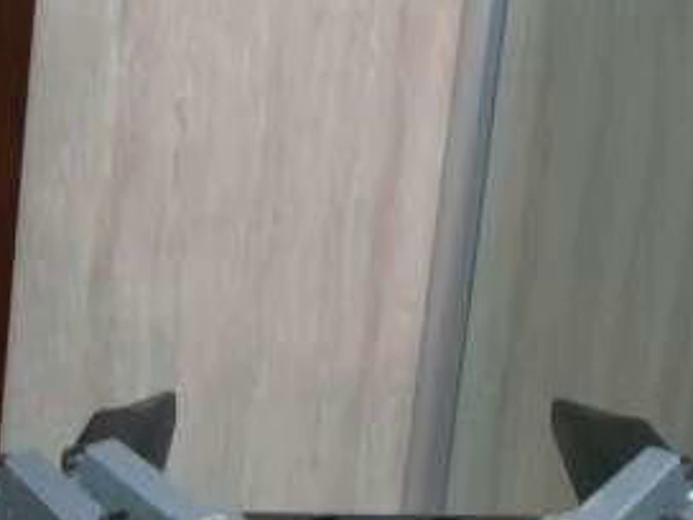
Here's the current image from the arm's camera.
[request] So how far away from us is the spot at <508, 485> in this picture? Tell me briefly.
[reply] That's 37.0 inches.
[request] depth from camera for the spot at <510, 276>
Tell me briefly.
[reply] 37.0 inches or so.
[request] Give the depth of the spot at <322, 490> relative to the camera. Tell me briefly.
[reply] It's roughly 37.6 inches from the lens.
